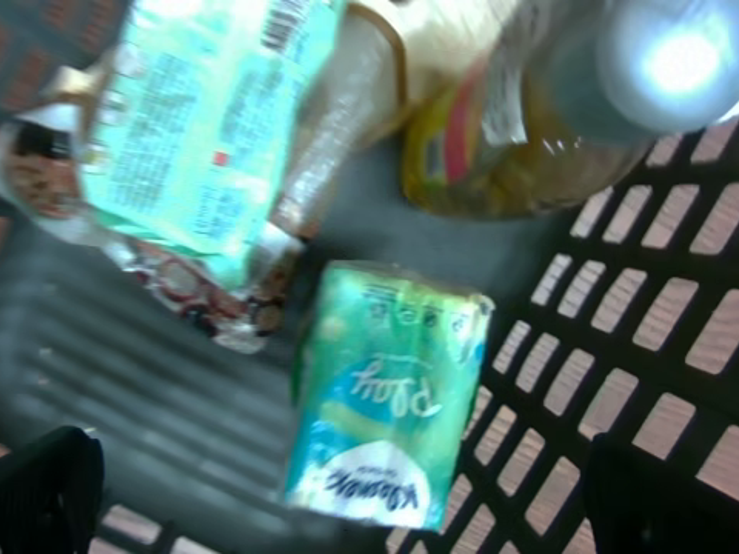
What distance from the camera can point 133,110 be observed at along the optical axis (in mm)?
182

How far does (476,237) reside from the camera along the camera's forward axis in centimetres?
25.9

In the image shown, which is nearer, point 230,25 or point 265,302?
point 230,25

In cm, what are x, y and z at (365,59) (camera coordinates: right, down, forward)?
(-0.2, -9.0, 20.7)

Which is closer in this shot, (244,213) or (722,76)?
(722,76)

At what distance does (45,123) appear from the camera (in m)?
0.202

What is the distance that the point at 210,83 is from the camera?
0.187 metres

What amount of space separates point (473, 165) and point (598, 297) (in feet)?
0.295

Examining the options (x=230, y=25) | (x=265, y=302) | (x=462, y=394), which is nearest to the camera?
(x=462, y=394)

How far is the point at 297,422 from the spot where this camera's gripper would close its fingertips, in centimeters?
5.9

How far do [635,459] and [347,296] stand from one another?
0.082 m

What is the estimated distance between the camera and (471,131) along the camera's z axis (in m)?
0.146

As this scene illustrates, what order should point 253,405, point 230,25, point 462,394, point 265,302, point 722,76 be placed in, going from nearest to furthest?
point 722,76
point 462,394
point 230,25
point 265,302
point 253,405

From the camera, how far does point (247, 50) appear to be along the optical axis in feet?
0.617

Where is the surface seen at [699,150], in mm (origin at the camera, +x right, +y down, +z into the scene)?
(124, -48, 196)

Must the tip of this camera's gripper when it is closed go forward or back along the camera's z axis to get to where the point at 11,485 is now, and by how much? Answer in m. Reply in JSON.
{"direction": "back", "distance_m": 0.025}

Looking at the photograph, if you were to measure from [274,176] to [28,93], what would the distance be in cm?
10.6

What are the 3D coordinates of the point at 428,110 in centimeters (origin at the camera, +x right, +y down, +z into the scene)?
(2.5, -7.0, 21.2)

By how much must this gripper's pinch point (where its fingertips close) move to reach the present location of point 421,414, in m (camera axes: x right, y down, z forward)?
(0.022, 0.007, 0.054)

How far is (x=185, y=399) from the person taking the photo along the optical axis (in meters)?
0.254

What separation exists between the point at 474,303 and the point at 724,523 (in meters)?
0.086

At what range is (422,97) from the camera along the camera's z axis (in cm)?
22.5

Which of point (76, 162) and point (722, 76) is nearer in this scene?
point (722, 76)

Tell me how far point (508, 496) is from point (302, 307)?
0.415 feet

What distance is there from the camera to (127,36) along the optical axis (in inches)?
7.13

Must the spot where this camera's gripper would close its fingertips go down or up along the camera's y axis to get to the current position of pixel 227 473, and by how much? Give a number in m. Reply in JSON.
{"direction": "down", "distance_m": 0.070}

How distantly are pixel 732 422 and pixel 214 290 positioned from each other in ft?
0.635
